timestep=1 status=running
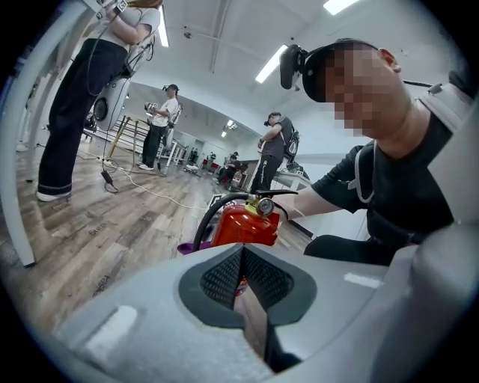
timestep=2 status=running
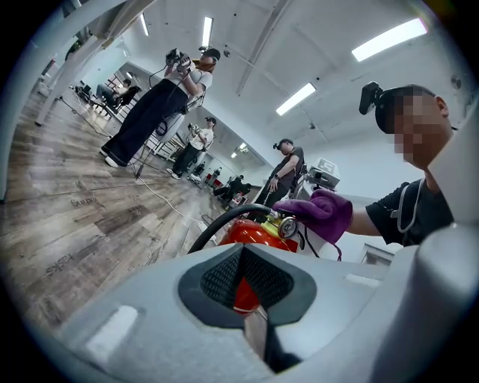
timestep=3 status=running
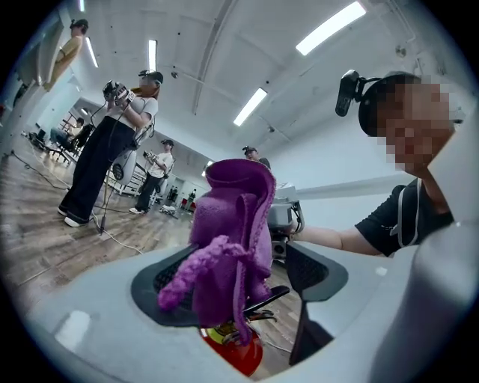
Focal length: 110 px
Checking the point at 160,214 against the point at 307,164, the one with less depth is the point at 307,164.
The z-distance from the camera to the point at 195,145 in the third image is 3392 mm.
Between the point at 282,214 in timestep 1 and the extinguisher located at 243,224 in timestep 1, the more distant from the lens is the point at 282,214 in timestep 1.
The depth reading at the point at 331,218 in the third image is 1407 mm.
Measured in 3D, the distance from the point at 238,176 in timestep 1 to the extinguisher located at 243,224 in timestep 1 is 3353 mm.
